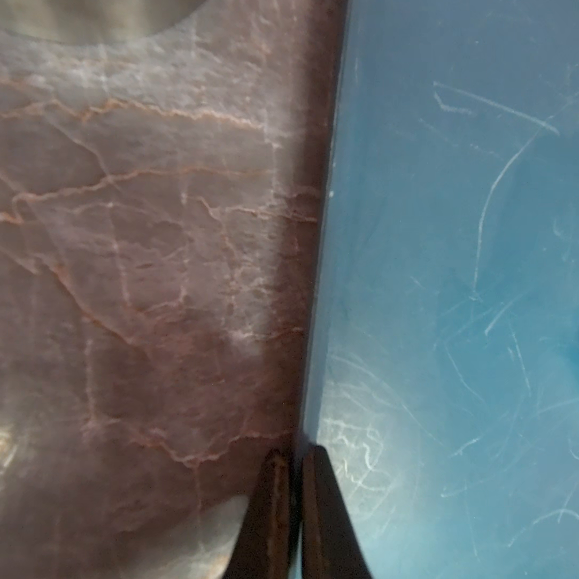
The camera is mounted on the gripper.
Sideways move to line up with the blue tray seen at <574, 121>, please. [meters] Right 0.091 metres.
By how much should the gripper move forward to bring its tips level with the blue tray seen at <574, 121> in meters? ~0.061 metres.
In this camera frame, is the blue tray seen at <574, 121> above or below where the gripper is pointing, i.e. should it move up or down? Up.
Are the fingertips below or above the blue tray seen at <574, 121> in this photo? Below.
